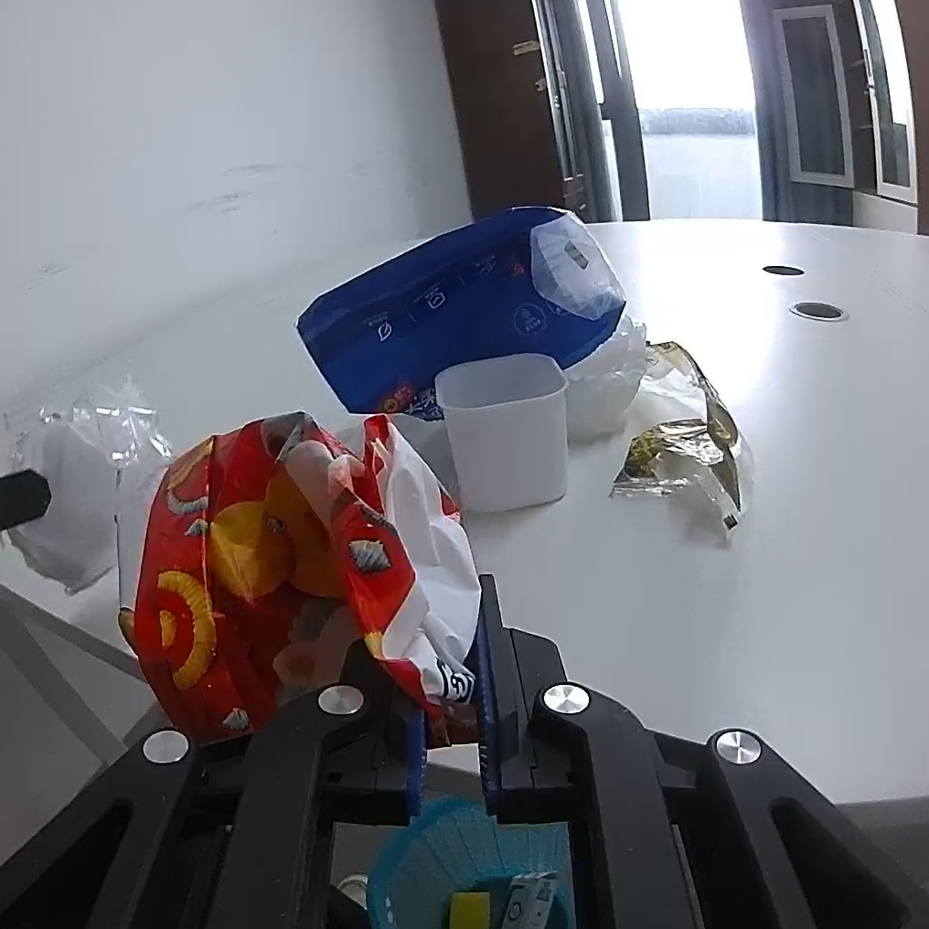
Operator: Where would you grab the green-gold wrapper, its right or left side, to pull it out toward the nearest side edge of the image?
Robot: Right.
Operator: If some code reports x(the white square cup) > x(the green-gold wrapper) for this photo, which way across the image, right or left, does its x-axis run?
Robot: Left.
